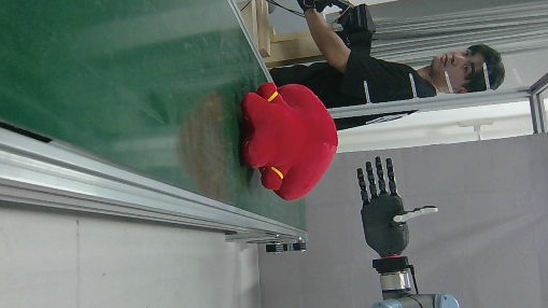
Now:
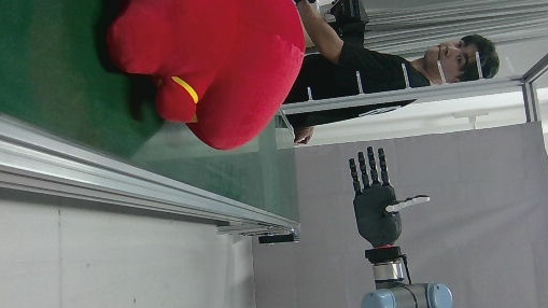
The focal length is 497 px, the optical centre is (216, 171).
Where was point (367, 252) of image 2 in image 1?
[375, 262]
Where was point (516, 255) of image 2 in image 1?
[523, 266]
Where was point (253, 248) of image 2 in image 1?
[259, 256]
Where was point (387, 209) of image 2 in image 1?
[394, 219]
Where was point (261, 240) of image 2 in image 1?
[268, 249]
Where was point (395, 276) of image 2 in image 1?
[402, 286]
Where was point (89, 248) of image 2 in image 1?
[105, 257]
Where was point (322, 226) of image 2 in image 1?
[329, 235]
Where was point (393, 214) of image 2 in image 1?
[401, 224]
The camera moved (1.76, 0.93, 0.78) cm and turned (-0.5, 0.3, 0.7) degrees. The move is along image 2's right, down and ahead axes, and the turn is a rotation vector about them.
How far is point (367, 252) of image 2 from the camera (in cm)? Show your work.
Match in image 1: (375, 262)
Lens distortion: small
With the camera's turn undone = (375, 262) rotated by (0.5, -0.3, -0.7) degrees = (373, 255)
Parallax in x = 373 - 367 = 6 px, too small to triangulate
Depth ~ 130.1 cm
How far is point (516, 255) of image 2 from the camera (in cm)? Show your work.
Match in image 1: (523, 266)
Lens distortion: small
With the camera's turn undone = (523, 266) rotated by (0.5, -0.3, -0.7) degrees = (520, 257)
Parallax in x = 520 - 516 = 4 px, too small to triangulate
Depth ~ 149.9 cm
